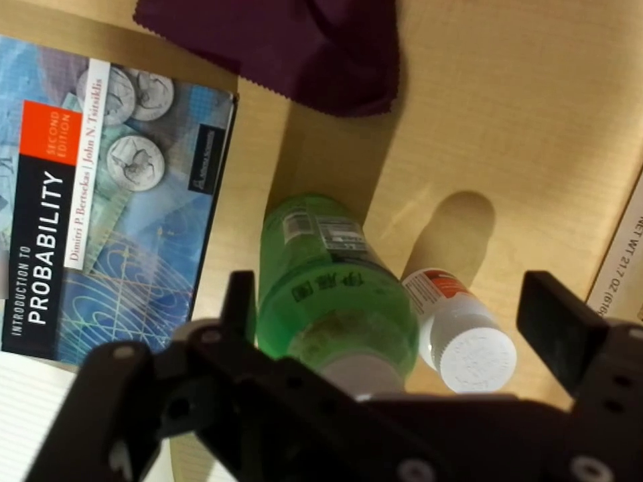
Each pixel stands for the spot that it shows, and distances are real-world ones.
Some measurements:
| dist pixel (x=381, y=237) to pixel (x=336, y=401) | 0.262 m. |
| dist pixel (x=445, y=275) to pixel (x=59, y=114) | 0.260 m. |
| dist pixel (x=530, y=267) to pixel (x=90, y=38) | 0.332 m. |
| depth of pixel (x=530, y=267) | 0.365 m. |
